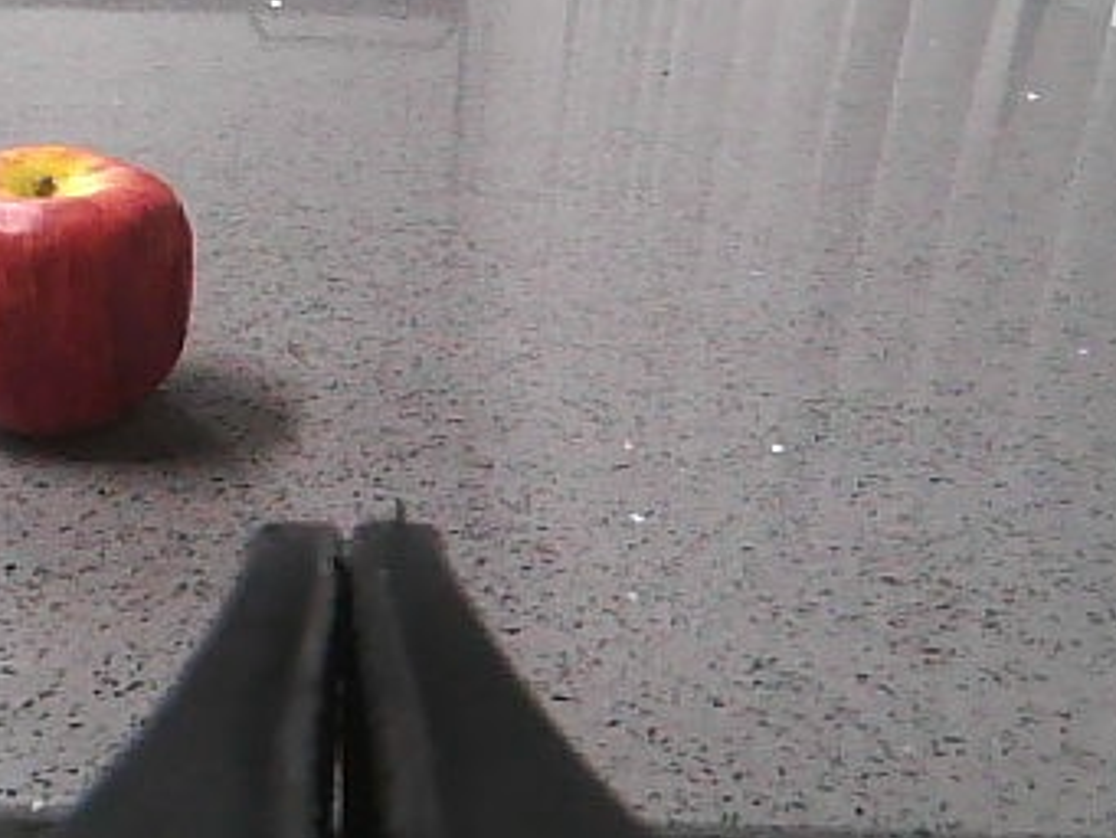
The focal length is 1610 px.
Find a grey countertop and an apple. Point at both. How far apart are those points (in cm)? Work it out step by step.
Grey countertop: pixel (780, 322), depth ≈ 49.9 cm
Apple: pixel (50, 289), depth ≈ 38.5 cm
Offset across the image ≈ 20.4 cm
Depth offset = 49.9 − 38.5 = 11.4 cm
Straight-line distance = √(offset across the image² + depth offset²) = √(20.4² + 11.4²) = 23.4 cm
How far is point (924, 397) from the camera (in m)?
0.45
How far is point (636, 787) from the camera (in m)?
0.29
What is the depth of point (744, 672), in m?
0.33
